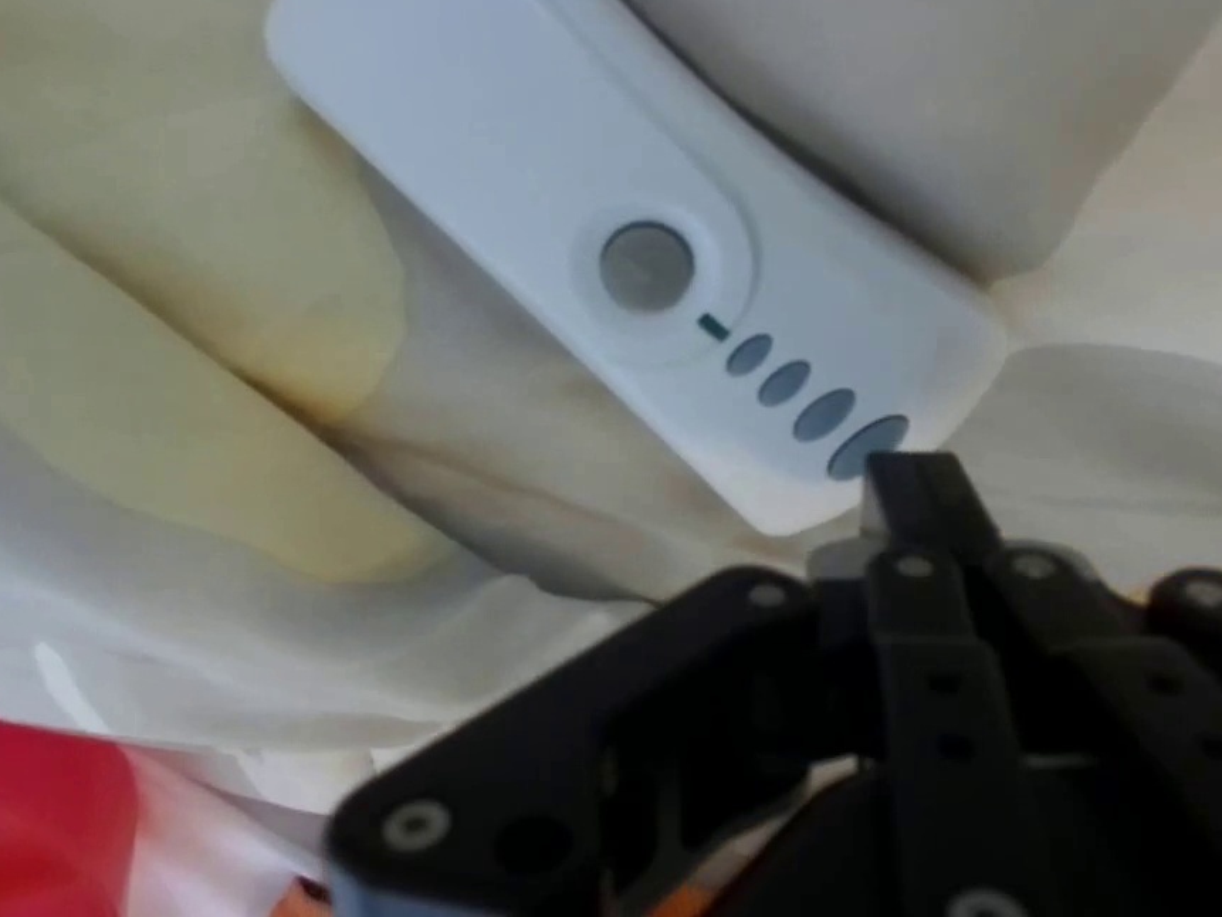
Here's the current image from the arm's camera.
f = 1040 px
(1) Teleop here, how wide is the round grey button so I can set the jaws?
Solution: 0.6 inches.
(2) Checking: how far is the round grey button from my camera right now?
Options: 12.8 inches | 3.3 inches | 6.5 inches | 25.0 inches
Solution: 6.5 inches
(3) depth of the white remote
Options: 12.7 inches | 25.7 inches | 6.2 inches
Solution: 6.2 inches
